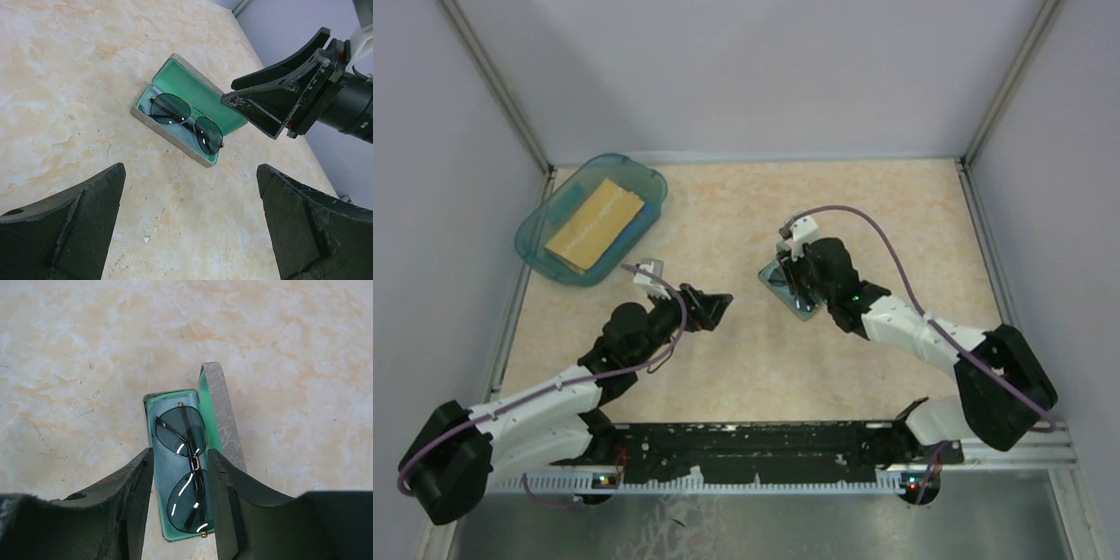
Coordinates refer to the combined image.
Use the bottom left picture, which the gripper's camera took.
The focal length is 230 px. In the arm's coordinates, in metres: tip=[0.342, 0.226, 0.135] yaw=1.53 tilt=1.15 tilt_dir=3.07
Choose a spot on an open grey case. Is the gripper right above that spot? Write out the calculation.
Open grey case: pixel (220, 405)
Spot straight below the gripper: (174, 467)
Gap right in the picture ≈ 0.036 m
Gap up in the picture ≈ 0.047 m
Picture right, in the arm's axes = (cos(yaw), sin(yaw)) = (cos(1.53), sin(1.53)) = (0.041, 0.999)
Picture up, in the arm's axes = (-sin(yaw), cos(yaw)) = (-0.999, 0.041)
Move = gap right * picture right + gap up * picture up = 0.036 * (0.041, 0.999) + 0.047 * (-0.999, 0.041) = (-0.045, 0.038) m
Goal = tip + move = (0.342, 0.226) + (-0.045, 0.038) = (0.297, 0.264) m
Length of the move = sqrt((-0.045)^2 + 0.038^2) = 0.059 m
Lined up (within 0.02 m)? 0.059 >= 0.02, so no
